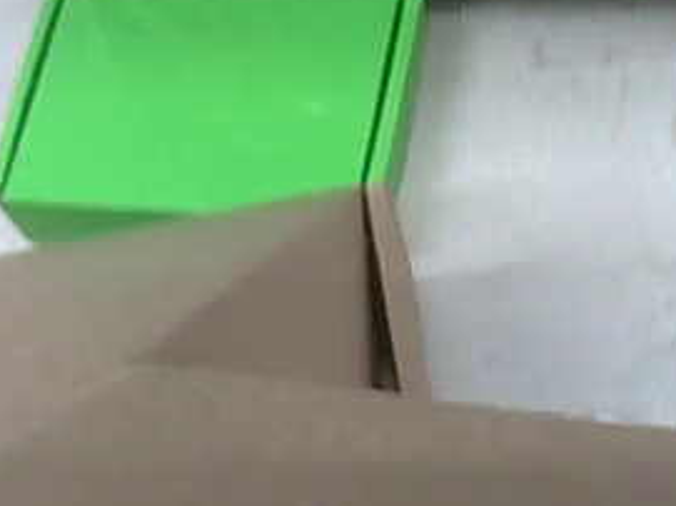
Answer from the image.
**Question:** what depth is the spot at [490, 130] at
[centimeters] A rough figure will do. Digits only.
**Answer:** 32

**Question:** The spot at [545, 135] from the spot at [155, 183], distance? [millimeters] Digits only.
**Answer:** 120

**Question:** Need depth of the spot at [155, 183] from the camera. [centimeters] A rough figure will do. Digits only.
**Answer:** 30

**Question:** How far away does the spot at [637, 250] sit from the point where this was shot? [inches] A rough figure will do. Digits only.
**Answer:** 11

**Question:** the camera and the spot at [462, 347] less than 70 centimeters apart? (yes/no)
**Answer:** yes

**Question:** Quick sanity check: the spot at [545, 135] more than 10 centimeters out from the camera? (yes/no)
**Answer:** yes

